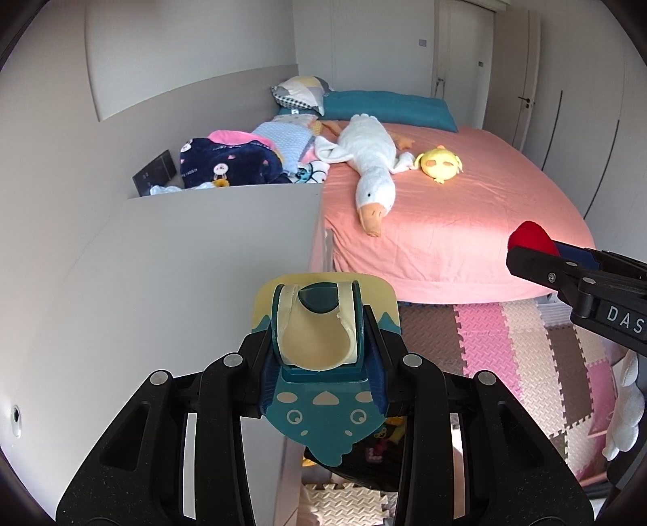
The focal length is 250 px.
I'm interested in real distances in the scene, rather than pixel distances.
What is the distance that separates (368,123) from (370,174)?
0.459 meters

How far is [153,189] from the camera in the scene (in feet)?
1.792

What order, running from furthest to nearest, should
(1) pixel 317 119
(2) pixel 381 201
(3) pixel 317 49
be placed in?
1. (3) pixel 317 49
2. (1) pixel 317 119
3. (2) pixel 381 201

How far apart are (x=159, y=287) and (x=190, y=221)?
136 millimetres

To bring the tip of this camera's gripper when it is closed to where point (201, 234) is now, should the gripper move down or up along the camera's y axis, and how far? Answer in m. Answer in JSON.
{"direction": "up", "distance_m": 0.069}

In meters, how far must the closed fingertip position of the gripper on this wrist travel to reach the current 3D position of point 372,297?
0.030

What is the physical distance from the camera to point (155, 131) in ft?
1.709

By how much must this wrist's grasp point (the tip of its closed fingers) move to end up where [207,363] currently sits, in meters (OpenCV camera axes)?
(-0.112, 0.066, 0.074)

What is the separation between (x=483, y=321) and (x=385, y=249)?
644 mm

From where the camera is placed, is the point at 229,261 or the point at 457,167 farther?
the point at 457,167

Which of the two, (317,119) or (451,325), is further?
(317,119)

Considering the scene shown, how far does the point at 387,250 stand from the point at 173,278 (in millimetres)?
716

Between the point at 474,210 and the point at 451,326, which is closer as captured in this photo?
the point at 474,210

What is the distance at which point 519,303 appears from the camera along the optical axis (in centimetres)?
102.8

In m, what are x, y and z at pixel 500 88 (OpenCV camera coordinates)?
(2.141, -2.072, 1.938)

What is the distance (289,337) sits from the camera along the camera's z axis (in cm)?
9.0

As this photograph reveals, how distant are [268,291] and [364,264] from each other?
0.785 metres

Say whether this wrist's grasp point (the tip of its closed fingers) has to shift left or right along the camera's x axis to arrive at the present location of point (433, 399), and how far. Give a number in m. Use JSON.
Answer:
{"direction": "right", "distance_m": 0.031}

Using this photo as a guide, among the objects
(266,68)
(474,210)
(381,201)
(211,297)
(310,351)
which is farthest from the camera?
(266,68)

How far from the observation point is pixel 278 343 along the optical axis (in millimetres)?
91

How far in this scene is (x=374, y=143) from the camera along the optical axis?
0.974 metres

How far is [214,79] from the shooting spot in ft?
2.497

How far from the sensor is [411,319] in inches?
41.02

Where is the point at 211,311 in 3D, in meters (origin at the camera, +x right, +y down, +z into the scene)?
(-0.123, 0.059, 0.247)

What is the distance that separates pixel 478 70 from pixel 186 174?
448.4cm

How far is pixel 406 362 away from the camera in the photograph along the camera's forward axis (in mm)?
73

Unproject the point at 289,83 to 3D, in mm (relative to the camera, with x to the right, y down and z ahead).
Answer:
(-266, -1302, 1534)
